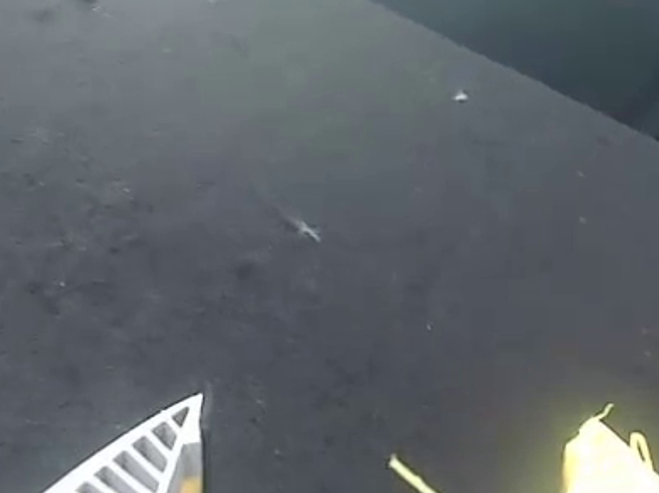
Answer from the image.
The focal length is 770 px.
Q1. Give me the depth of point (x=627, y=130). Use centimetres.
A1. The depth is 40.6 cm.

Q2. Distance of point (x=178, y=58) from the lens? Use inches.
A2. Somewhere near 14.0 in.

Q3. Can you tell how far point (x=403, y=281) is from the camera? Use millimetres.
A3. About 291 mm.

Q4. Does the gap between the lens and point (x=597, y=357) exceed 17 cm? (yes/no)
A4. Yes.

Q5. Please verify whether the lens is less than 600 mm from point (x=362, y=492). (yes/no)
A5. Yes.

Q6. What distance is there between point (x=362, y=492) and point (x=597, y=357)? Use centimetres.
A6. 11.4 cm or so.

